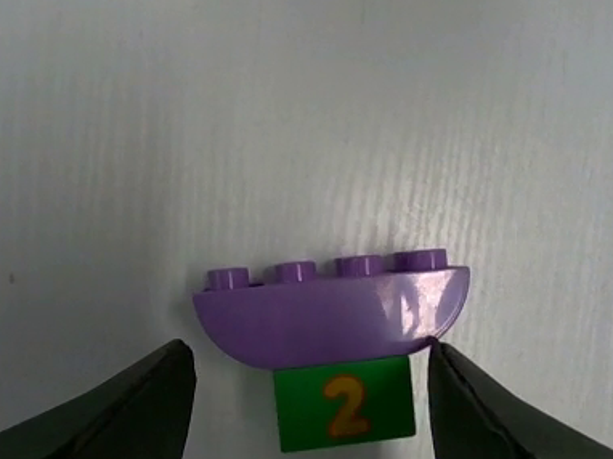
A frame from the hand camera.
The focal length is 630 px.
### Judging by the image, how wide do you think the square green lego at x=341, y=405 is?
Around 1.9 cm across.

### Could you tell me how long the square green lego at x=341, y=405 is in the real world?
About 3.2 cm.

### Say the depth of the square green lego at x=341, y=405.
Estimated at 14.8 cm.

